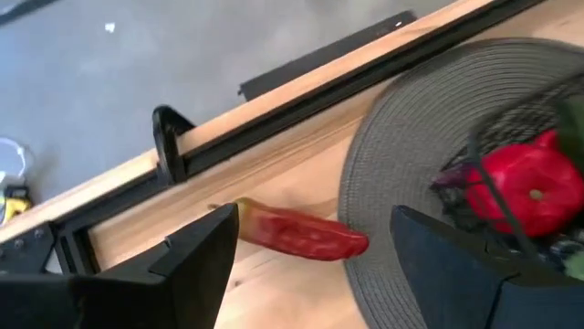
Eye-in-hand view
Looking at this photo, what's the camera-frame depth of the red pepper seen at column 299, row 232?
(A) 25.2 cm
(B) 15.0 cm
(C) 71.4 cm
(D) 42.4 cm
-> (A)
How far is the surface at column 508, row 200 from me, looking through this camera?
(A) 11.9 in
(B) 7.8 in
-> (B)
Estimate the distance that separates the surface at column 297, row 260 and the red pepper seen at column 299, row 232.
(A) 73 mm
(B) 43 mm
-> (B)
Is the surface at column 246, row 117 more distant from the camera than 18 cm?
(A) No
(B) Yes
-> (B)
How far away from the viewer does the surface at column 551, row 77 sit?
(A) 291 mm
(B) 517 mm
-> (A)
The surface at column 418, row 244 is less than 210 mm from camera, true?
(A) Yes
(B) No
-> (A)
